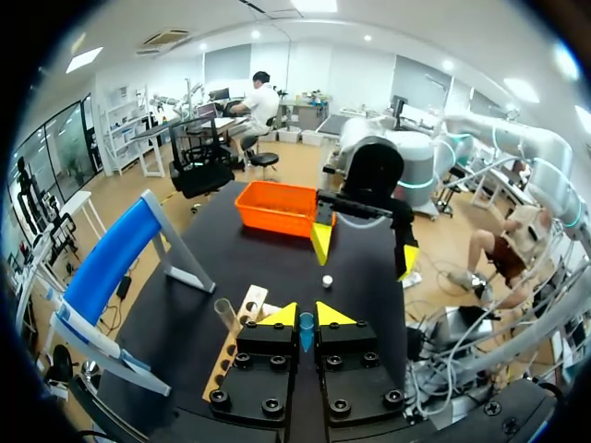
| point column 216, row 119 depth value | 1.9 m. |
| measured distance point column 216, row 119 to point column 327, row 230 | 2.5 m. |
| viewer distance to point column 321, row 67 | 3.5 m. |
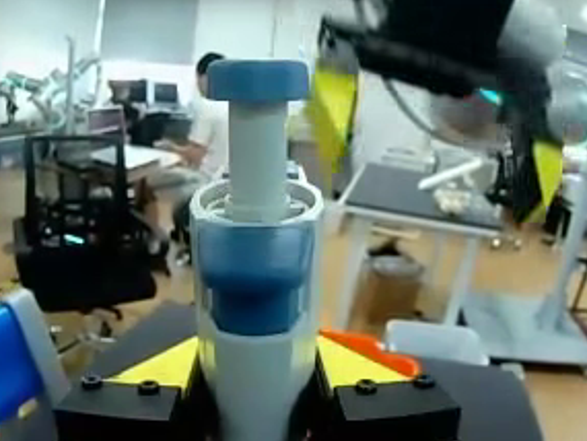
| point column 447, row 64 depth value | 0.2 m. |
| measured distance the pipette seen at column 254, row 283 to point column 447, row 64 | 0.2 m. |
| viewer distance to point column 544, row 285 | 3.1 m. |
